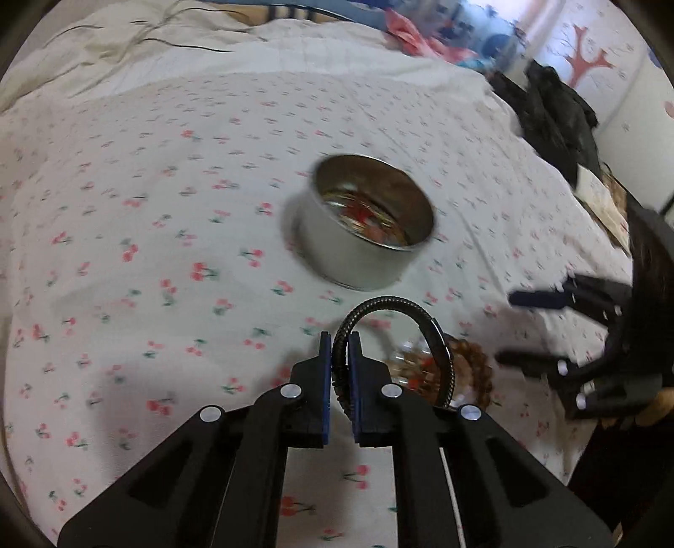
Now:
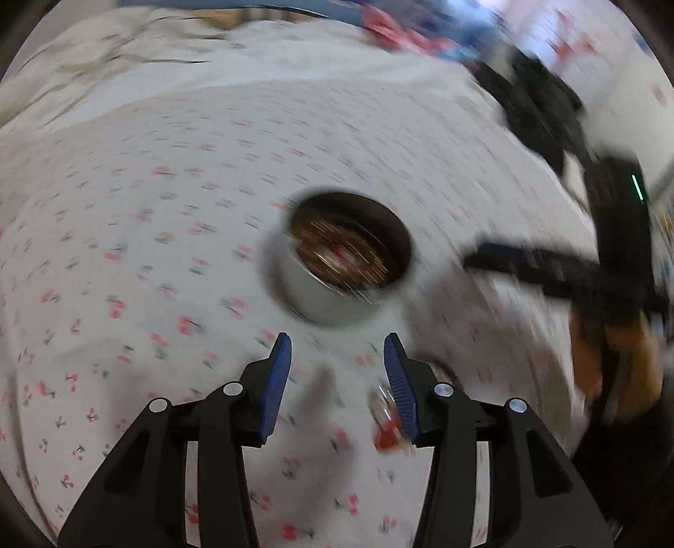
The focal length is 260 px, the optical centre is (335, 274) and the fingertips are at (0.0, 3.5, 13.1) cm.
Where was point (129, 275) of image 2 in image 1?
[147, 222]
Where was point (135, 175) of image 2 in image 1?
[162, 138]
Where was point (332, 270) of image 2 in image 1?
[356, 228]
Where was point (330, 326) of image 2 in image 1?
[349, 284]
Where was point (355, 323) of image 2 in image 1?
[376, 281]
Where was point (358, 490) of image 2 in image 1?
[369, 460]
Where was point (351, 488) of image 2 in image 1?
[361, 457]
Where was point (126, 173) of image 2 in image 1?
[152, 136]
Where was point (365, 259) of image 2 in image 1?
[386, 225]
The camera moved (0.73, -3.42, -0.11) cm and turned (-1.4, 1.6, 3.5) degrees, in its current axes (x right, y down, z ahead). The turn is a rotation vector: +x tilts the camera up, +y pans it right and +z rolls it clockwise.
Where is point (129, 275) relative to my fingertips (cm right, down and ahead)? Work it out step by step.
Same point in image 1: (147, 222)
Lens distortion: too large to triangulate
Estimated depth ≈ 14.9 cm
Right of the camera ≈ -15.3 cm
Down from the camera ≈ 0.0 cm
From the fingertips = (right, down, depth) - fingertips = (-15.3, 0.0, 14.9) - (0.0, 3.5, 13.1) = (-15.3, -3.5, 1.8) cm
Between the fingers? no
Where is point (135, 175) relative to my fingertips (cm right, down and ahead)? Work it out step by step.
Same point in image 1: (162, 138)
Lens distortion: too large to triangulate
Estimated depth ≈ 18.5 cm
Right of the camera ≈ -19.6 cm
Down from the camera ≈ -9.8 cm
From the fingertips = (right, down, depth) - fingertips = (-19.6, -9.8, 18.5) - (0.0, 3.5, 13.1) = (-19.6, -13.3, 5.4) cm
Between the fingers? no
